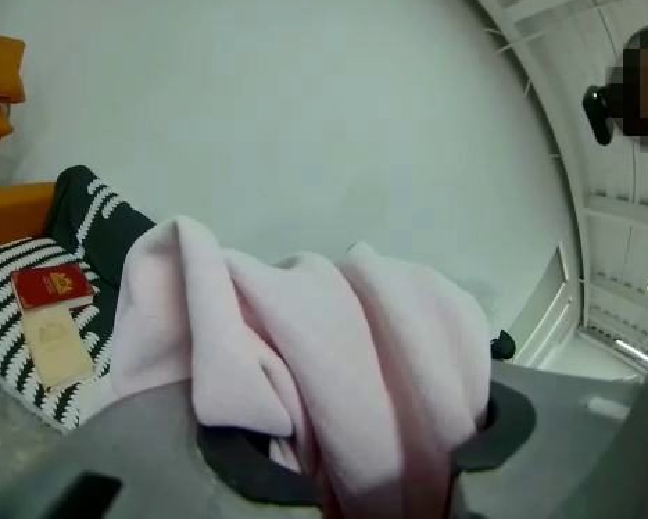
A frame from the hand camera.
please estimate depth for pixel (544,124)
1. 51.3 cm 2. 95.5 cm
Answer: 2
please estimate depth for pixel (229,101)
1. 69.1 cm 2. 48.0 cm 3. 99.5 cm
Answer: 1
please estimate depth for pixel (518,126)
1. 93.0 cm 2. 142.0 cm
Answer: 1
please estimate depth for pixel (558,185)
1. 264.0 cm 2. 121.8 cm
Answer: 2
please estimate depth for pixel (543,355)
1. 130.7 cm 2. 286.7 cm 3. 628.8 cm
Answer: 2
please estimate depth for pixel (357,200)
1. 44.2 cm 2. 21.0 cm 3. 92.9 cm
Answer: 3
